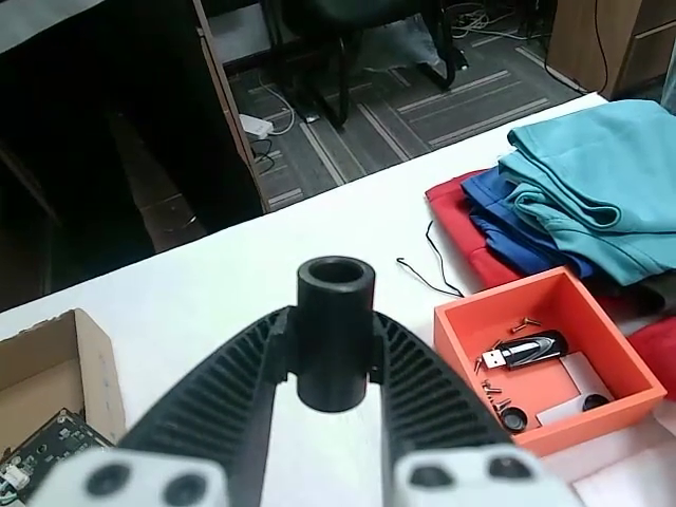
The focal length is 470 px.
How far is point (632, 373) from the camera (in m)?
0.296
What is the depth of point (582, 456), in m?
0.305
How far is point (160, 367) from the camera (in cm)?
39.2
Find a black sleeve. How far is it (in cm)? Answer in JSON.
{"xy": [335, 316], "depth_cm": 12.0}
